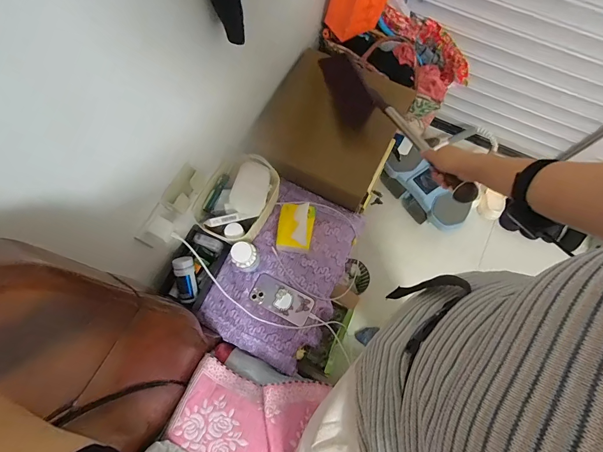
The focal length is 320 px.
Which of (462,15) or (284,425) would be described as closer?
(284,425)

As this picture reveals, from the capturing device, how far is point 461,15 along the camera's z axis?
1051 mm

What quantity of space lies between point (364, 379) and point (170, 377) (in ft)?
1.422

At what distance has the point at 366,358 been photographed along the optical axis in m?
0.453

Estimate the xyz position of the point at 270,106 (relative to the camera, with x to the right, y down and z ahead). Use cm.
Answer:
(-10.2, -39.8, 104.9)

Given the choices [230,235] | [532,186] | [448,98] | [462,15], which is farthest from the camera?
[448,98]

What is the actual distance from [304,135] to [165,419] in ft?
2.910

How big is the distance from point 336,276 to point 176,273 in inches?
16.07

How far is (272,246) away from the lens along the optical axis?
0.875m

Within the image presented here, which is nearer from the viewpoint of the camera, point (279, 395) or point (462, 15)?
point (279, 395)

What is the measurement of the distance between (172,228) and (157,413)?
0.380 metres

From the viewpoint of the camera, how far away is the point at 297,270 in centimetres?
85.0

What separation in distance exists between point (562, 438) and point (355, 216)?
2.556 ft

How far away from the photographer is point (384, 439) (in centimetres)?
37.9

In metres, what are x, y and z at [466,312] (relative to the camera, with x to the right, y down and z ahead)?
(0.163, 0.085, 0.313)

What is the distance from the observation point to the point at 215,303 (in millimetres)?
830

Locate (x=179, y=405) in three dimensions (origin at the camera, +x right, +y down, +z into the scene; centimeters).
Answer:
(-25.3, 37.3, 65.7)

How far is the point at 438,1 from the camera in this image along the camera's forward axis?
104.8 centimetres

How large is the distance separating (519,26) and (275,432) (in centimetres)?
133.9

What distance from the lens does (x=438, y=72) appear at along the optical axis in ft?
3.564

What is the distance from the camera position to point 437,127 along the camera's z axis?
1.500 meters

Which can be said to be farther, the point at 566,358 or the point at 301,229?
the point at 301,229

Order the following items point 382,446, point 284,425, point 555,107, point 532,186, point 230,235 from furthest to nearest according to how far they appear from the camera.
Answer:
point 555,107
point 230,235
point 284,425
point 532,186
point 382,446
